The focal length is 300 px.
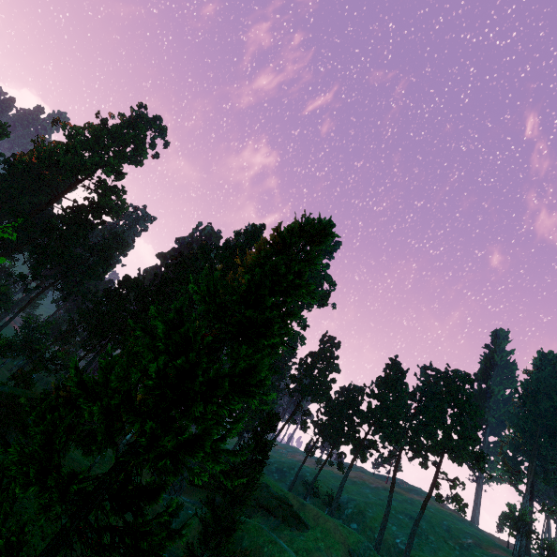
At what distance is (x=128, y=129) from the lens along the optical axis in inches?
2447

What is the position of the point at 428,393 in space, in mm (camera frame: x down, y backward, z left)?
(23713, -62888, -30923)

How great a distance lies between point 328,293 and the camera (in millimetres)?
60100

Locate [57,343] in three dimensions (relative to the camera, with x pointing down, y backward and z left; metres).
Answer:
(14.73, -68.08, 50.05)

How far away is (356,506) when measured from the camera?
207 feet

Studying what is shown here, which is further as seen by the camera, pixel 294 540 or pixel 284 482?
pixel 284 482

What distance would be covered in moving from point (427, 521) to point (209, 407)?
80.3 metres

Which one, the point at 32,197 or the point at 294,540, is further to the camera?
the point at 32,197

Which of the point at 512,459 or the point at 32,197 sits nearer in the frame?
the point at 32,197

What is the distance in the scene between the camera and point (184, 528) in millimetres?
11718

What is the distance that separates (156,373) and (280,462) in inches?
3090

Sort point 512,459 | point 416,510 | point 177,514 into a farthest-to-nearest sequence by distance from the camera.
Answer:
point 512,459, point 416,510, point 177,514

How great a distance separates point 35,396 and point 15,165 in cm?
5400

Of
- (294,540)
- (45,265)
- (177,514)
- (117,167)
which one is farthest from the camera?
(117,167)

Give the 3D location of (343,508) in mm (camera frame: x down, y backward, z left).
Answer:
(46915, -62524, -13283)

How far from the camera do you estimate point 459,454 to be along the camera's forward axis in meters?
51.5

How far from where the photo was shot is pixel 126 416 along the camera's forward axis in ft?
35.0

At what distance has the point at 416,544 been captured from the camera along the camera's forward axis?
57099 millimetres

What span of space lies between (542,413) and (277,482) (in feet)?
217

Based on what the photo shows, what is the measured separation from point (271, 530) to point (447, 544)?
141 feet

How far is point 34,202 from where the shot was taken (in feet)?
211

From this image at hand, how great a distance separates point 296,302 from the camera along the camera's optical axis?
55.3m

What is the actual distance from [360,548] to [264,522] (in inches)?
557
